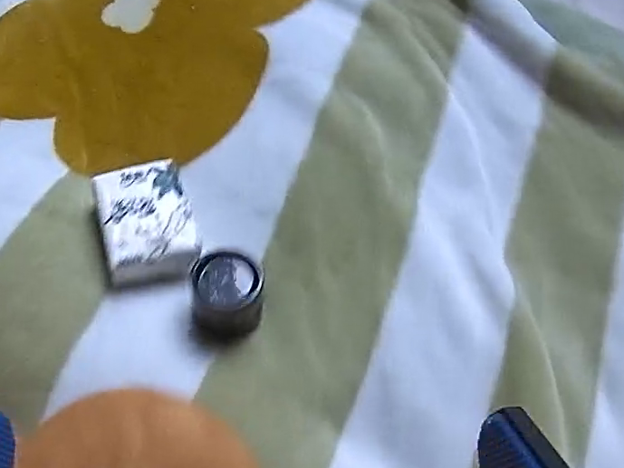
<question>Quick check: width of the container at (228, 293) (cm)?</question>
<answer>3.4 centimeters</answer>
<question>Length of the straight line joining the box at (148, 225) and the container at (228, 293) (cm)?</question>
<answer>5.8 centimeters</answer>
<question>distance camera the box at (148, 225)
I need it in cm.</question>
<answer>28.3 centimeters</answer>
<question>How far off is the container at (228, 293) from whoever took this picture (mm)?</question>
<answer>261 millimeters</answer>
